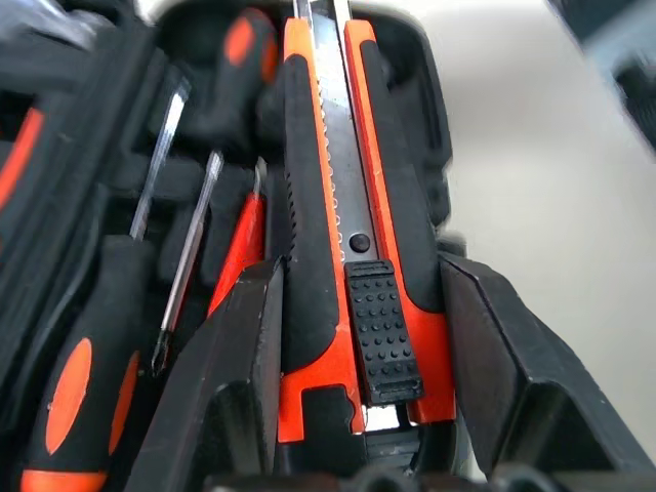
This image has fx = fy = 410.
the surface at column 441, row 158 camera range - 16.5 centimetres
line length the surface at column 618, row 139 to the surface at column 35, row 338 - 27.1 centimetres
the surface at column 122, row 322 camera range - 12.9 centimetres
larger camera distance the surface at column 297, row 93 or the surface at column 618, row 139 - the surface at column 618, row 139
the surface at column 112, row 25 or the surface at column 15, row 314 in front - the surface at column 15, row 314
